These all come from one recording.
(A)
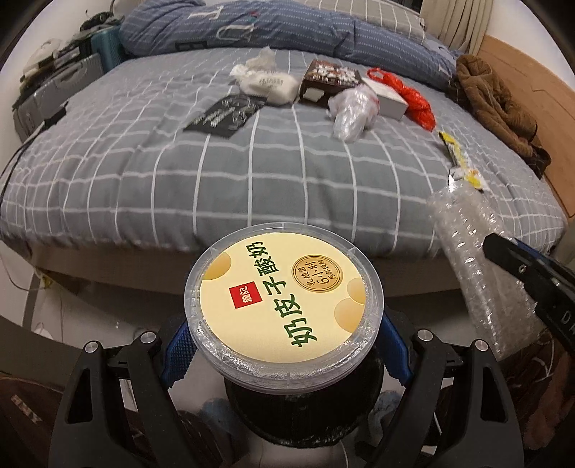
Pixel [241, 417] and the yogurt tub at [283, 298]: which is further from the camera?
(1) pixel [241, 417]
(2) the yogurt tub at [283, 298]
(1)
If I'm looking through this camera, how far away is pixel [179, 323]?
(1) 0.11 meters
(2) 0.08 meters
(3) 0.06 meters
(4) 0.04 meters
(2)
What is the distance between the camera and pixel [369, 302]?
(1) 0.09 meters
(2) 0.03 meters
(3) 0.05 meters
(1)
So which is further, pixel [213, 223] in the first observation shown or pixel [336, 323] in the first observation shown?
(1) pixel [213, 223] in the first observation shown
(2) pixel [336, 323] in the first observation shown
(1)
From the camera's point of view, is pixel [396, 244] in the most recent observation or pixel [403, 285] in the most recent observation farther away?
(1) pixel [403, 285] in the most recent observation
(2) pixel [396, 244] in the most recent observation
(1)
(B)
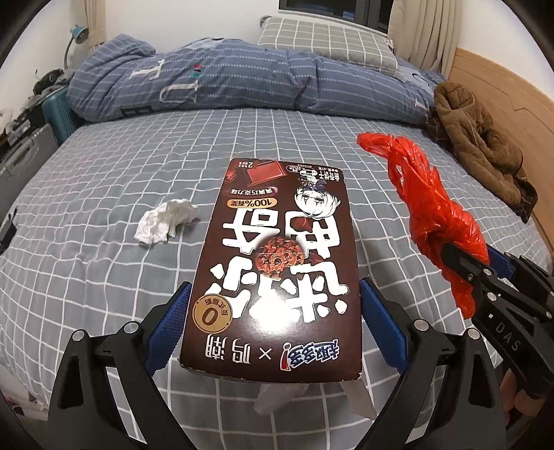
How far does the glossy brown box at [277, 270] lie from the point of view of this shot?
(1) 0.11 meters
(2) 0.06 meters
(1)
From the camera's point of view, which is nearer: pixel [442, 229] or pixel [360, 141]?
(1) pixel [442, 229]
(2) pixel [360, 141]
(1)
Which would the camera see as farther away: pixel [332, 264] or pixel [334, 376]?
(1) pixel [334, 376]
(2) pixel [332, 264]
(2)
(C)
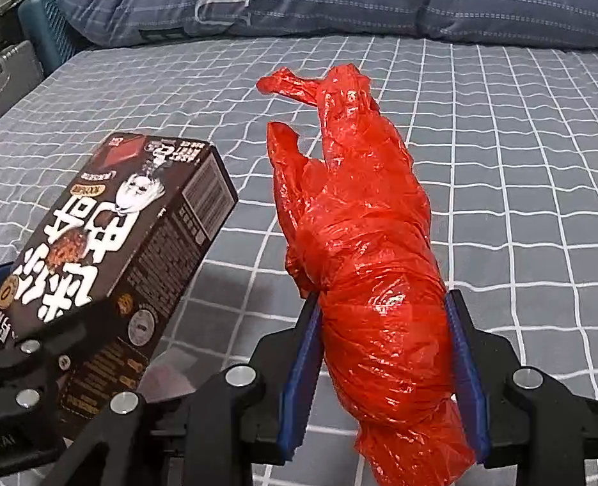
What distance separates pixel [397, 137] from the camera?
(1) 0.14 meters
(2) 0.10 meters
(1)
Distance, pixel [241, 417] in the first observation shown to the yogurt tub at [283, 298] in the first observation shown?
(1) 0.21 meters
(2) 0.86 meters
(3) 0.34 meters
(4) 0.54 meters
(3)
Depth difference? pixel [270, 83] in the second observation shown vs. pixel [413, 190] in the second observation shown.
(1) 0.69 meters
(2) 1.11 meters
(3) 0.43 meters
(3)
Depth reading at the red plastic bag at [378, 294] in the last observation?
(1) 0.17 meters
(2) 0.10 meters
(2)
